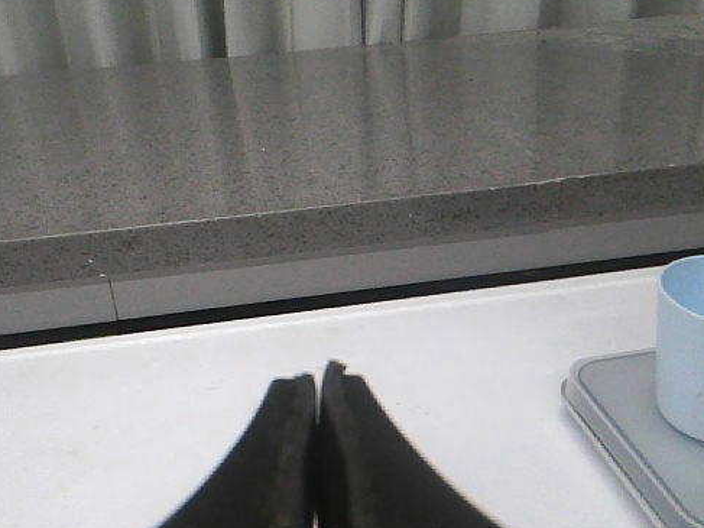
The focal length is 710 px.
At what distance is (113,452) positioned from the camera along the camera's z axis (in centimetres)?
45.1

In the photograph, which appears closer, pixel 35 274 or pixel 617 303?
pixel 35 274

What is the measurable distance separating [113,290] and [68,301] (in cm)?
3.6

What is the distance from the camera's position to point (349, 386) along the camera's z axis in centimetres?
11.5

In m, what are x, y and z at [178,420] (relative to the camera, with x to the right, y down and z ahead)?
(-0.117, 0.106, 0.476)

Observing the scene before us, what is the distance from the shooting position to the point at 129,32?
1.05 m

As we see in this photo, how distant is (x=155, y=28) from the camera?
3.483 feet

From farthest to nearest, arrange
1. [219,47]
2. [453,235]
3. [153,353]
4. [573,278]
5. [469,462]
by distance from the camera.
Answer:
[219,47], [573,278], [453,235], [153,353], [469,462]

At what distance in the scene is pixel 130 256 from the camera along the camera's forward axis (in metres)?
0.54

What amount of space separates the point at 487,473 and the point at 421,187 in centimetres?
23.9

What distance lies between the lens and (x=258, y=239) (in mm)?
554

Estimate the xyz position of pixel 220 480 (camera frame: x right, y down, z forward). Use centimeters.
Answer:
(-1.6, 2.6, 8.4)

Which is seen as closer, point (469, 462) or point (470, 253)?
point (469, 462)

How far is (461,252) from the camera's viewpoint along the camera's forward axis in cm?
60.4

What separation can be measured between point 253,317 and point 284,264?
0.06 metres

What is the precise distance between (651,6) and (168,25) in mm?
774

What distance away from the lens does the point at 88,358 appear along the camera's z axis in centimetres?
54.1

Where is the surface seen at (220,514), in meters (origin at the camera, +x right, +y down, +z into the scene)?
(-0.014, 0.027, 0.076)

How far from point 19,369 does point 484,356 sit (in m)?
0.35

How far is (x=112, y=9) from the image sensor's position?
1017mm

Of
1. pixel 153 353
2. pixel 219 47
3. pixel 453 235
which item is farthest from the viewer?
pixel 219 47

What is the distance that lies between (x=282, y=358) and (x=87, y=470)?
16.0 centimetres

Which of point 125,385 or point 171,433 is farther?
point 125,385
